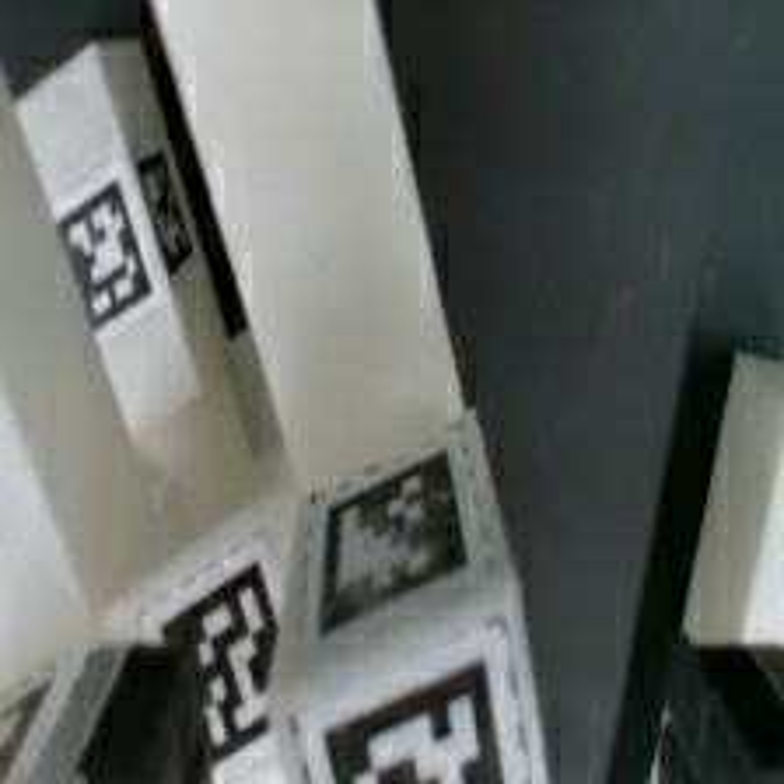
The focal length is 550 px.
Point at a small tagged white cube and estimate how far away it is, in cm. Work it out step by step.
Pixel: (404, 642)
Edge pixels: (280, 634), (515, 596)
Size in the image = sqrt((515 - 280)^2 + (634 - 596)^2) = 238 px
Real size ≈ 3.0 cm
Depth = focal length * real size / size in the image = 550 * 3.0 / 238 = 6.9 cm
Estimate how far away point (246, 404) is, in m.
0.196
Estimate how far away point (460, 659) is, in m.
0.065
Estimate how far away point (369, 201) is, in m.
0.088
